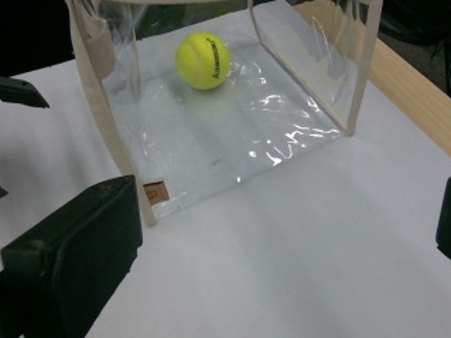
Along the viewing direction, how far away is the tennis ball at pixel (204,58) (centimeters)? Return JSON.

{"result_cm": 35.2}

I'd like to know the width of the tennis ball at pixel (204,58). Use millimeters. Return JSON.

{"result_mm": 63}

